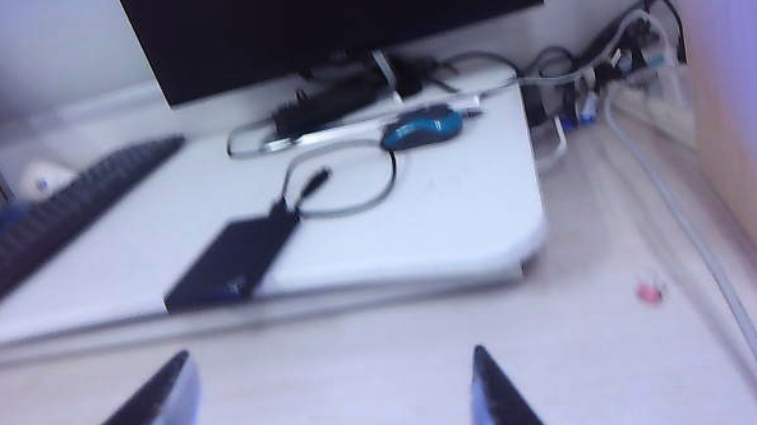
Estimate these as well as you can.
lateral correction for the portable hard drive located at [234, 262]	left
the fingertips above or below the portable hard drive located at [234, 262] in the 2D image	below
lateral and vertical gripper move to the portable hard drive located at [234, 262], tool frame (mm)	135 to the left and 282 down
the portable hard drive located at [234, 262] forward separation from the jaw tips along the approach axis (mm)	305
